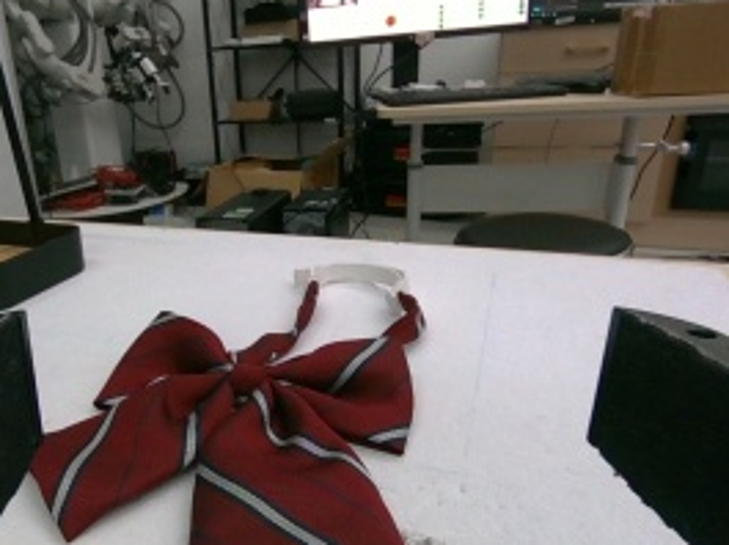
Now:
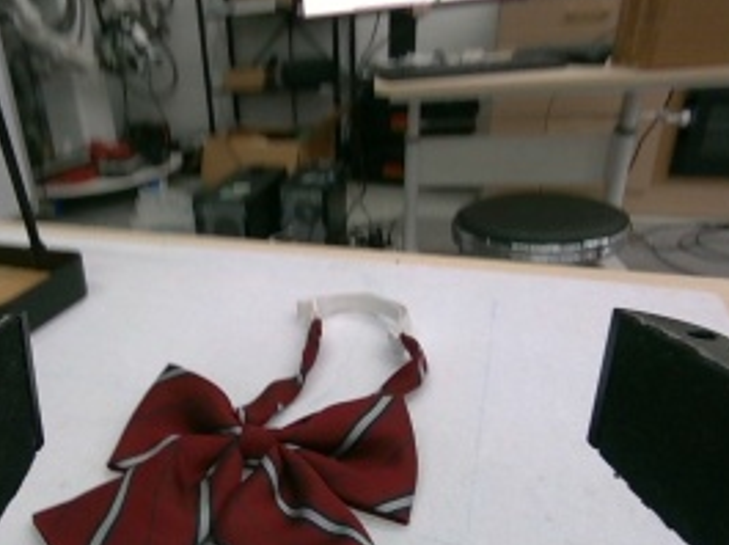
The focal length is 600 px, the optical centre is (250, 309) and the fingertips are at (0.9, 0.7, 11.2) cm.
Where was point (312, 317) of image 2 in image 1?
[309, 280]
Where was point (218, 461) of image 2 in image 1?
[208, 396]
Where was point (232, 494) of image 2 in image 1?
[221, 423]
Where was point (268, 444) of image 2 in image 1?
[260, 379]
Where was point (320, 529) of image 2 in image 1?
[311, 455]
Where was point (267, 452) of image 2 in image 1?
[259, 386]
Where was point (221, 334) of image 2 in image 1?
[217, 297]
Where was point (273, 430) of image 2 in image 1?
[266, 367]
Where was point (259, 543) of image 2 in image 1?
[248, 464]
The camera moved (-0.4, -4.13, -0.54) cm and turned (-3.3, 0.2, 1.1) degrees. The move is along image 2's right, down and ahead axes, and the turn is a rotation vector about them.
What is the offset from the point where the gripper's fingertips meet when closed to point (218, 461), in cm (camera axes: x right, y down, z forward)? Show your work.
In image 1: (208, 396)
Lens distortion: small
Corrected for the turn = (208, 396) rotated by (3.3, -0.2, -1.1) degrees = (208, 362)
Parallax in y = 362 - 461 = -99 px
Pixels from centre = 362 - 309 = 53 px
Depth = (focal length * move down - pixels from centre * move ahead) / parallax = (600 * (-4.13) - 53 * (-0.54)) / (-99) = (-2478 - (-28.62)) / (-99) = -2449.38 / (-99) = 24.7 cm
Right of the camera = (x - centre x) * depth / focal length = (218 - 250) * 24.7 / 600 = -1.3 cm
Down from the camera = (y - centre y) * depth / focal length = (461 - 309) * 24.7 / 600 = 6.3 cm
Offset = (right, down, depth) - fingertips = (-1.3, 6.3, 24.7) - (0.9, 0.7, 11.2) = (-2.2, 5.6, 13.5) cm
Between the fingers? no
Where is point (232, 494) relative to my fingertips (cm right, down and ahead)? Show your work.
In image 1: (221, 423)
Lens distortion: small
Corrected for the turn = (221, 423) rotated by (3.3, -0.2, -1.1) degrees = (221, 388)
Parallax in y = 388 - 494 = -106 px
Pixels from centre = 388 - 309 = 79 px
Depth = (focal length * move down - pixels from centre * move ahead) / parallax = (600 * (-4.13) - 79 * (-0.54)) / (-106) = (-2478 - (-42.66)) / (-106) = -2435.34 / (-106) = 23.0 cm
Right of the camera = (x - centre x) * depth / focal length = (232 - 250) * 23.0 / 600 = -0.7 cm
Down from the camera = (y - centre y) * depth / focal length = (494 - 309) * 23.0 / 600 = 7.1 cm
Offset = (right, down, depth) - fingertips = (-0.7, 7.1, 23.0) - (0.9, 0.7, 11.2) = (-1.6, 6.4, 11.8) cm
Between the fingers? no
